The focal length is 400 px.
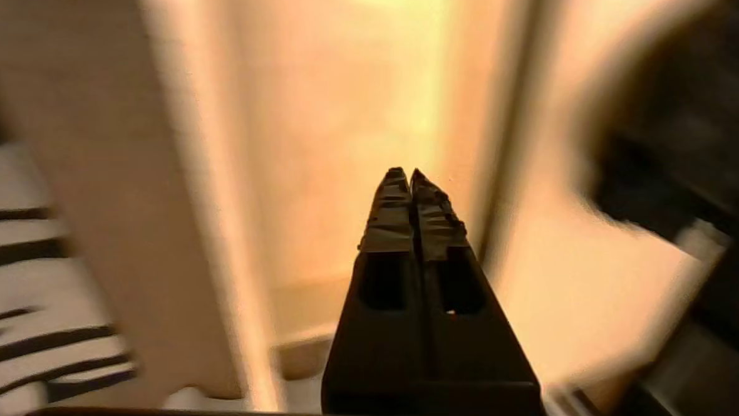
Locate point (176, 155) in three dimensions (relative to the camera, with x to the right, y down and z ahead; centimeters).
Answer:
(-28.7, -7.8, 59.4)

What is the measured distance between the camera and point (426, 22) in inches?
12.46

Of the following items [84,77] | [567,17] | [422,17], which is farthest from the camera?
[84,77]

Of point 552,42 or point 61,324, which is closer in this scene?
point 552,42

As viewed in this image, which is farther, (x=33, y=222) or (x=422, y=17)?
(x=33, y=222)

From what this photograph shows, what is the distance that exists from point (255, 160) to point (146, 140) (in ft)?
1.073

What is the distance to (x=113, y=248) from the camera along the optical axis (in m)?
0.628

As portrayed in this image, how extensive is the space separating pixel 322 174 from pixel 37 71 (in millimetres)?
401

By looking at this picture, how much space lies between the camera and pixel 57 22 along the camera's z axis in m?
0.464

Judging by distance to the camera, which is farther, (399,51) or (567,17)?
(399,51)

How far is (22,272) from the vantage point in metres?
0.588

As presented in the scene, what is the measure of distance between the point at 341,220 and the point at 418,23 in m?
0.190

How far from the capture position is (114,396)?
0.770 metres

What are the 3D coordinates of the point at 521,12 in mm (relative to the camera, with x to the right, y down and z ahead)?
(92, -119, 243)

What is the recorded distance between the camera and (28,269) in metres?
0.589

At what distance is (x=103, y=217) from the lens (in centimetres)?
59.9

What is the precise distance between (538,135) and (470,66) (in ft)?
0.277

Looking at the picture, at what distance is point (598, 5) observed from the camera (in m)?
0.222

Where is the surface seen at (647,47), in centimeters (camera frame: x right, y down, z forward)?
(17.9, -10.3, 25.5)

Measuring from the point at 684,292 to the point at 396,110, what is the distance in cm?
47.8

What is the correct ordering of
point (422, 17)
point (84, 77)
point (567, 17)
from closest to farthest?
point (567, 17)
point (422, 17)
point (84, 77)

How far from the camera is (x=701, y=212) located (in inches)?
9.16

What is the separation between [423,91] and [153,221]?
0.497m
